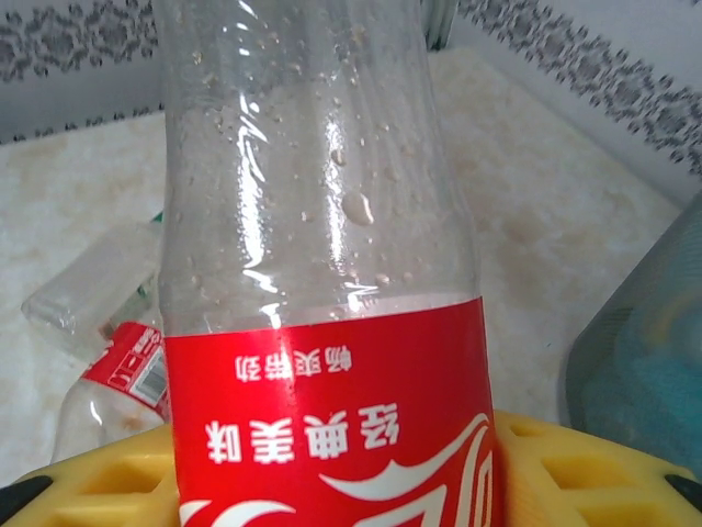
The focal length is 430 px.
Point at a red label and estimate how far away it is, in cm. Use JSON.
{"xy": [347, 423], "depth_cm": 5.4}
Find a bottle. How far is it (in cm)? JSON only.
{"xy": [105, 288], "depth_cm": 31.6}
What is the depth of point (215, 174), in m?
0.070
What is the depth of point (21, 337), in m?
0.341
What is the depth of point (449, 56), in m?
0.670
